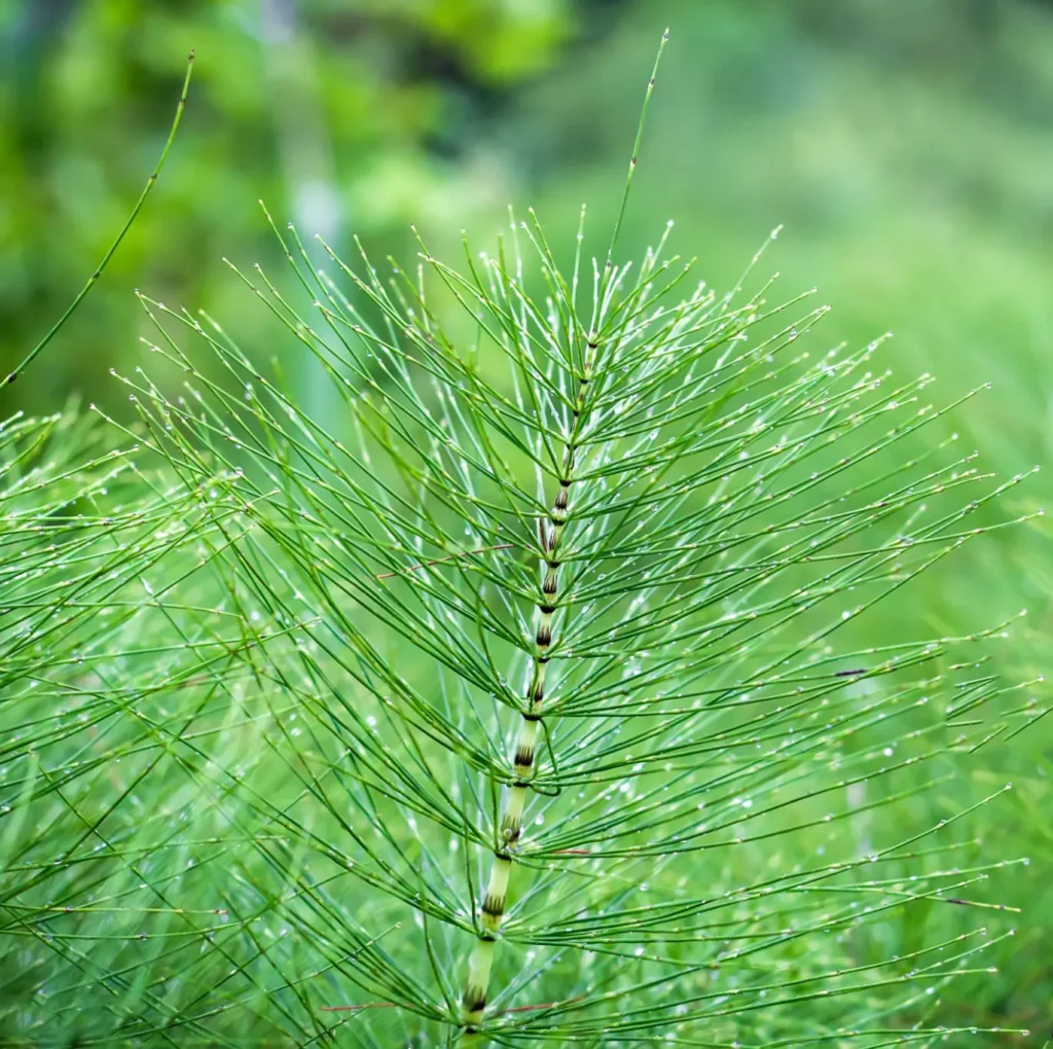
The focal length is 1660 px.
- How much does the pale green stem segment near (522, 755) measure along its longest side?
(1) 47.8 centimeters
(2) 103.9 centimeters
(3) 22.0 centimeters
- (3) 22.0 centimeters
